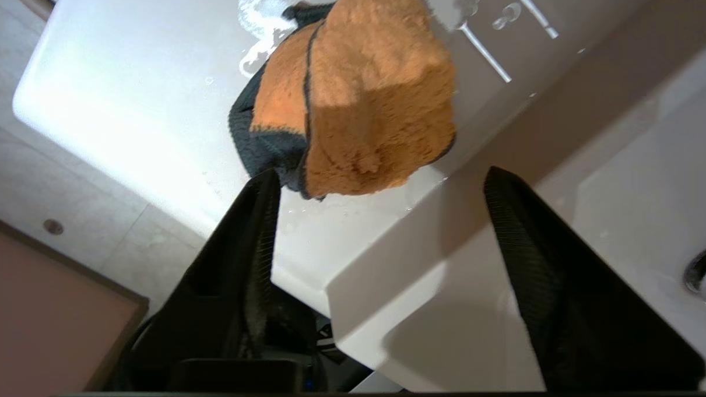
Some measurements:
3D distance between the surface at column 327, row 71 and the towel @ column 359, row 101: 0.016 m
est. distance the surface at column 521, row 143 to the surface at column 334, row 62: 0.112 m
the towel @ column 359, row 101 distance from viewpoint: 0.147 m
depth to the surface at column 327, row 71: 0.143 m
the surface at column 485, row 163 distance to camera: 0.211 m
the surface at column 334, row 62 depth: 0.144 m
true distance the surface at column 601, row 75 to the surface at column 388, row 47: 0.110 m
